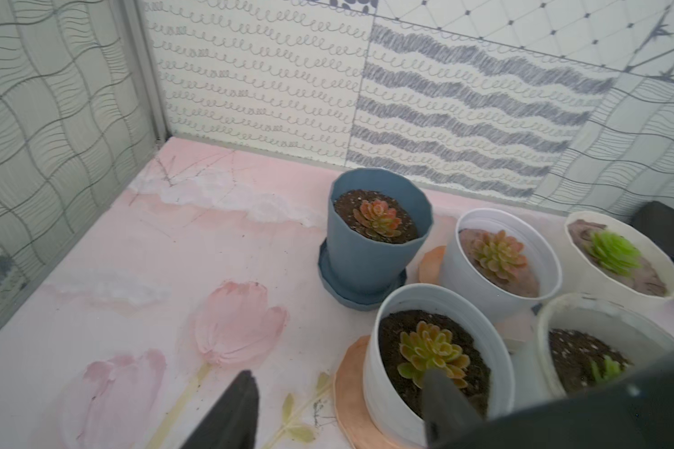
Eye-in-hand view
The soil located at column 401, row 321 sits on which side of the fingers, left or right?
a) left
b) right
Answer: b
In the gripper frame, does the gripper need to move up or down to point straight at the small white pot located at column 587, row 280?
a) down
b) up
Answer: a
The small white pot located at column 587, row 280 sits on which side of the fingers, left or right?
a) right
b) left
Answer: a
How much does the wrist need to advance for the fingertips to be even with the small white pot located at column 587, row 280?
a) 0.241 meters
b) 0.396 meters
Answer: a
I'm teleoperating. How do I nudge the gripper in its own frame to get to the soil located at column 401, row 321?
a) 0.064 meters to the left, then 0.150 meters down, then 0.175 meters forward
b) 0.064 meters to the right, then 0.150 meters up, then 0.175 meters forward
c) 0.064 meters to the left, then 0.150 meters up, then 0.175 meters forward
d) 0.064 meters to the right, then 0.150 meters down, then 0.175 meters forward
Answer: d
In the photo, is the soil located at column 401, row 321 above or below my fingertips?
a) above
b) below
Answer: a
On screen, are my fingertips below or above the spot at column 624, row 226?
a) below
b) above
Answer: a
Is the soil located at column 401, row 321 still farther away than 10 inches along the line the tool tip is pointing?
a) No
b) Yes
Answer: a
